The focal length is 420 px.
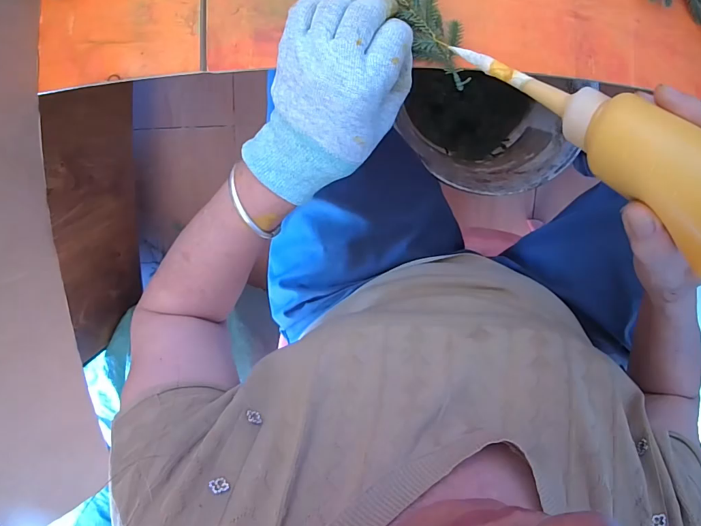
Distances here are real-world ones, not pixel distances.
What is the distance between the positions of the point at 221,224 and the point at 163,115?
2.134ft

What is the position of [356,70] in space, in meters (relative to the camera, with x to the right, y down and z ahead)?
(0.005, -0.104, 0.211)

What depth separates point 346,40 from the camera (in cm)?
20.7

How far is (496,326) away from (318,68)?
215mm

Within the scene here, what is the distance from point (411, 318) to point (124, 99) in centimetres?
65.6

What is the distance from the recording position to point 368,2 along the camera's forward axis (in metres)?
0.20

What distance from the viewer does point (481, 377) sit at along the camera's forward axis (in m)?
0.26

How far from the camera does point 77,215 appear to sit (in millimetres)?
578

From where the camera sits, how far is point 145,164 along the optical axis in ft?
2.74

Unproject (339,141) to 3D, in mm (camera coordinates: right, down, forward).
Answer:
(-6, -71, 240)

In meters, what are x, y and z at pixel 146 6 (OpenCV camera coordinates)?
(-0.160, -0.204, 0.262)

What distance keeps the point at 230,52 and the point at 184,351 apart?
22.9cm

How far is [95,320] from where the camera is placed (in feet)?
2.14

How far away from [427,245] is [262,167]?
0.753 feet

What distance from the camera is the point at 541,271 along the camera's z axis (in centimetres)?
41.7

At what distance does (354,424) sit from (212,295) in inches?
6.39

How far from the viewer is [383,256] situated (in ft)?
1.42

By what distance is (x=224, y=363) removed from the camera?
32.4 centimetres
